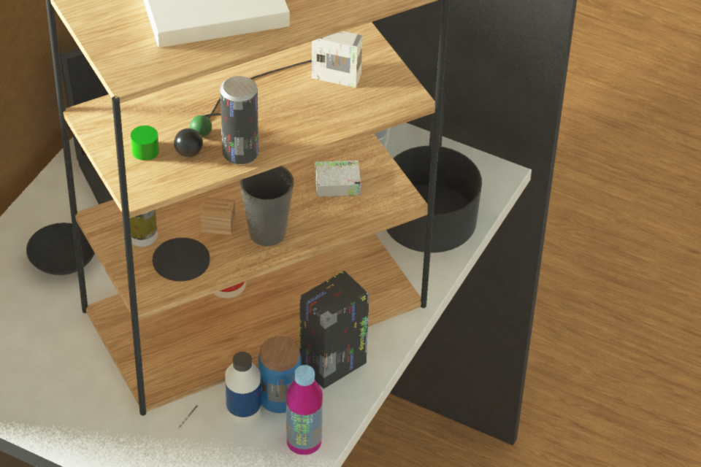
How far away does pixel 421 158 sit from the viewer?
3464 millimetres

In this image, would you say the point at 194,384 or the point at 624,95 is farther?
the point at 624,95

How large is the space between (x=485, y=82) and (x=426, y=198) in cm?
25.2

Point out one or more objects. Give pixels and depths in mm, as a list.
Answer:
- coaster (181, 259): 3055 mm
- box (334, 328): 3100 mm

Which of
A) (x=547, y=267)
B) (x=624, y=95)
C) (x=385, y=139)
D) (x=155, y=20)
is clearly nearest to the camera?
(x=155, y=20)

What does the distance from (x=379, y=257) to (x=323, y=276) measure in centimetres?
10.4

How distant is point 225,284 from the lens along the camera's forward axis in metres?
3.03

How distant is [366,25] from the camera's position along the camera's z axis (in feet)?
10.20

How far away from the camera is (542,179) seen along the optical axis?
366.5 cm

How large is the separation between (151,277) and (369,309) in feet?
1.41

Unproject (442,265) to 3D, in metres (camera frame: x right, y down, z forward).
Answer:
(0.158, 0.056, 3.382)

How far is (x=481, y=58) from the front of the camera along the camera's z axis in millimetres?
3536

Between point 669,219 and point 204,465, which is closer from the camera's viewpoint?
point 204,465

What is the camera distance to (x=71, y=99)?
3.45m

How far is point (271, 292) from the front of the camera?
331.6cm

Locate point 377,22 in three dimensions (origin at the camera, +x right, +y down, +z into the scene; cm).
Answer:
(4.9, -38.4, 360.4)

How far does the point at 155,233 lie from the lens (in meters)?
3.08

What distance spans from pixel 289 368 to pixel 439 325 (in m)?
1.05
